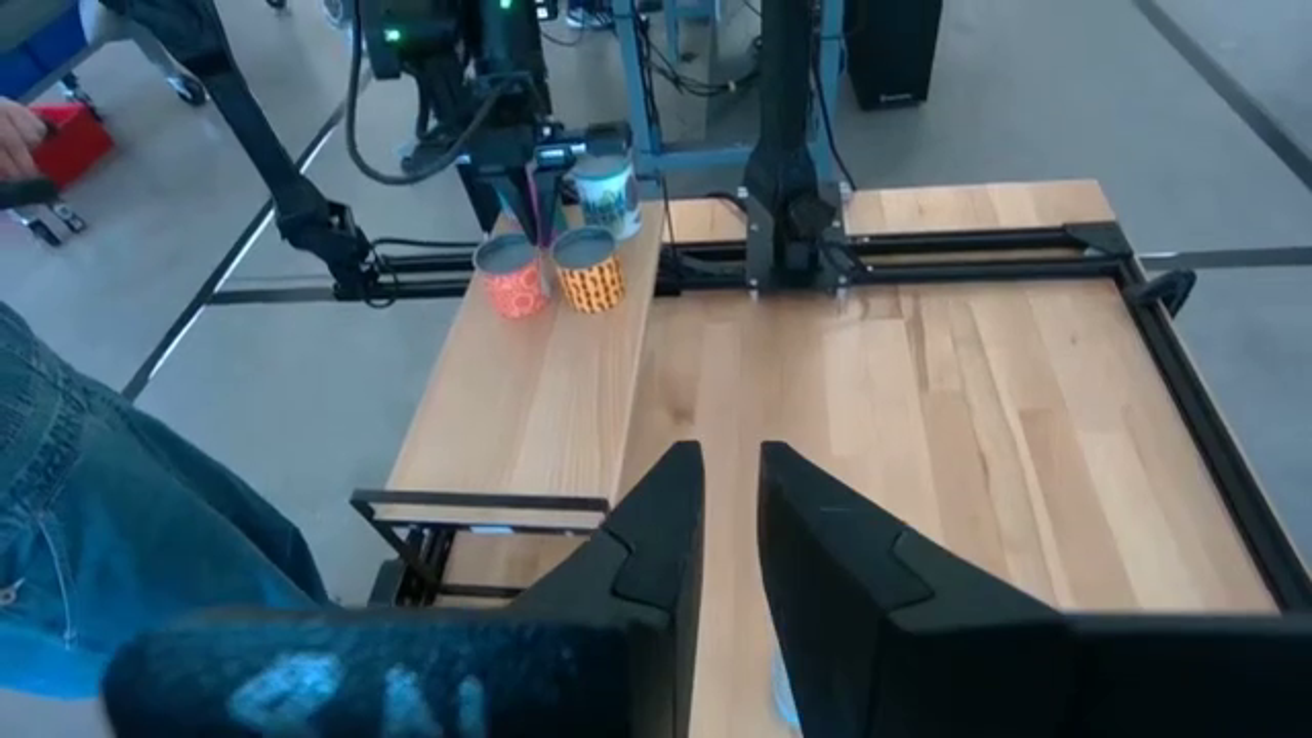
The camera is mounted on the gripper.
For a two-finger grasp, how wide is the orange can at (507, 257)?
2.4 inches.
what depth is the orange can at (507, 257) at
25.2 inches.
